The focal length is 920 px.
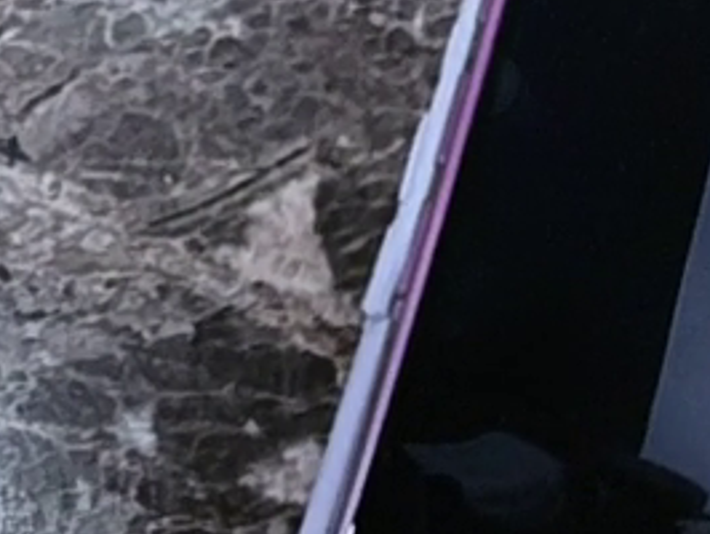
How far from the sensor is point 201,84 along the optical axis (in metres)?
0.11

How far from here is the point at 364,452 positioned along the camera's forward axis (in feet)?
0.32

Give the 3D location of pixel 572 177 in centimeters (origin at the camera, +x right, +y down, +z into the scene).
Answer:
(2.3, -1.0, 9.7)

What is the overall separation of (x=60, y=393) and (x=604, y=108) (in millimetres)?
74

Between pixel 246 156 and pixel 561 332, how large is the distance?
4.4cm

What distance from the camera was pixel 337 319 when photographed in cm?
11.4

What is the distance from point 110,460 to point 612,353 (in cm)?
6.2

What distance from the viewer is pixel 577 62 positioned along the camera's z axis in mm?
96

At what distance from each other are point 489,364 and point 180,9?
5.8cm

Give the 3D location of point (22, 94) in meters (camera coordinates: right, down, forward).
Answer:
(-0.042, -0.022, 0.110)

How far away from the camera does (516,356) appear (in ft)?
0.32

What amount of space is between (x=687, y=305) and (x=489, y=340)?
23mm

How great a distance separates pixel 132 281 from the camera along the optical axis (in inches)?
4.38

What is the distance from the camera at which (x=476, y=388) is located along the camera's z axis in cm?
9.8

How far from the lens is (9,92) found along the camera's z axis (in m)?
0.11

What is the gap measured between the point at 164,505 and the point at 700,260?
0.235 feet

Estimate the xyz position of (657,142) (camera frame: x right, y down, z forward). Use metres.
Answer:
(0.033, -0.014, 0.097)

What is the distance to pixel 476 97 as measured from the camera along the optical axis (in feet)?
0.31
